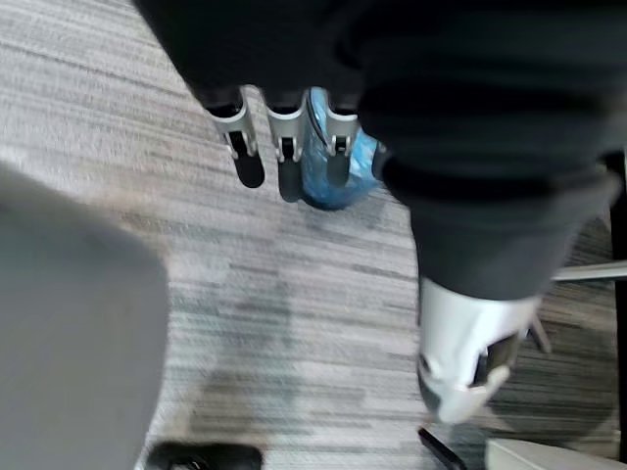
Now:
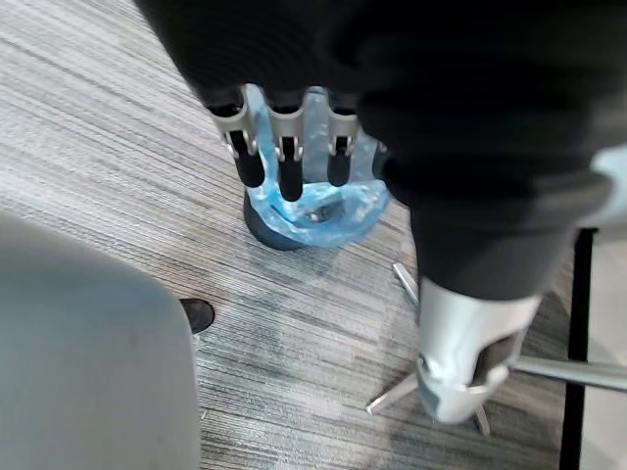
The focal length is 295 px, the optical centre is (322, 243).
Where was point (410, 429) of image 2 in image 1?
hidden
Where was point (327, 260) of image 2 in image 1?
[375, 214]
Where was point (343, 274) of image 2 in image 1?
[392, 224]
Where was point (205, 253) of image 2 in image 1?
[265, 224]
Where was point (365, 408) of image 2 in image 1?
hidden
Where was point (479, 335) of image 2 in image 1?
on the gripper
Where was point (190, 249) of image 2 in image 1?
[251, 222]
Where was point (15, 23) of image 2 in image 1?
[36, 30]
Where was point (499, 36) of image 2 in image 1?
on the gripper
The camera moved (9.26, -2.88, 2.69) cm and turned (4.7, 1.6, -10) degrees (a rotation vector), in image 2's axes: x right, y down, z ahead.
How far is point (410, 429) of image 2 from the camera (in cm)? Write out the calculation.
In image 1: hidden, so can't triangulate
Depth ≈ 62.6 cm
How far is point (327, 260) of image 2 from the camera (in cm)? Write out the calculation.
In image 1: (375, 214)
Lens distortion: small
With the camera's turn undone = (375, 214) rotated by (-4.7, -1.6, 10) degrees = (368, 247)
Shift in x = 368 - 327 = 41 px
Pixels from centre = 368 - 322 = 46 px
Depth = (focal length * move right - pixels from centre * move ahead) / shift = (295 * 9.26 - 46 * 2.69) / 41 = (2731.7 - 123.74) / 41 = 2607.96 / 41 = 63.6 cm
